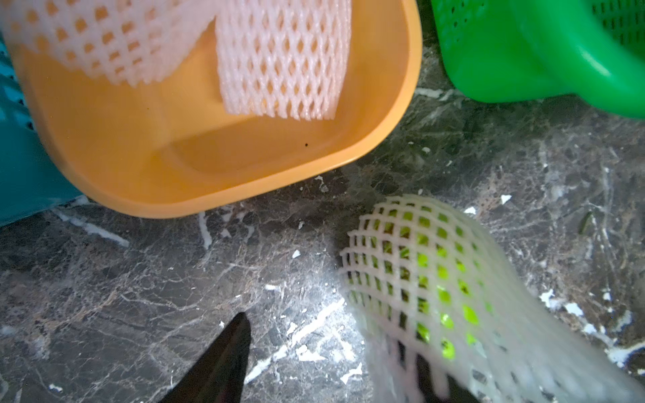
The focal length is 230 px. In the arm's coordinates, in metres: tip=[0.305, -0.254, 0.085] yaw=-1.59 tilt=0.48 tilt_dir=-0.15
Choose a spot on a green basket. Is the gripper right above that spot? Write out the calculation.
Green basket: at (487, 31)
Going straight down, the gripper lands at: (310, 270)
Error right in the picture ≈ 0.085 m
Error up in the picture ≈ 0.124 m
Picture right, in the arm's axes = (cos(yaw), sin(yaw)) = (cos(-1.59), sin(-1.59)) = (-0.019, -1.000)
Picture up, in the arm's axes = (-sin(yaw), cos(yaw)) = (1.000, -0.019)
Move = error right · picture right + error up · picture up = 0.085 · (-0.019, -1.000) + 0.124 · (1.000, -0.019) = (0.122, -0.087) m
Target = tip + move = (0.305, -0.254) + (0.122, -0.087) = (0.427, -0.341) m
Distance to move = √(0.122² + (-0.087)²) = 0.150 m
Lined up (within 0.02 m)? 0.150 ≥ 0.02, so no
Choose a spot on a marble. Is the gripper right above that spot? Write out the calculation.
Marble: at (115, 308)
Going straight down, the gripper lands at: (310, 270)
Error right in the picture ≈ -0.138 m
Error up in the picture ≈ -0.023 m
Picture right, in the arm's axes = (cos(yaw), sin(yaw)) = (cos(-1.59), sin(-1.59)) = (-0.019, -1.000)
Picture up, in the arm's axes = (-sin(yaw), cos(yaw)) = (1.000, -0.019)
Move = error right · picture right + error up · picture up = -0.138 · (-0.019, -1.000) + (-0.023) · (1.000, -0.019) = (-0.020, 0.138) m
Target = tip + move = (0.305, -0.254) + (-0.020, 0.138) = (0.285, -0.116) m
Distance to move = √((-0.020)² + 0.138²) = 0.139 m
Lined up (within 0.02 m)? 0.139 ≥ 0.02, so no
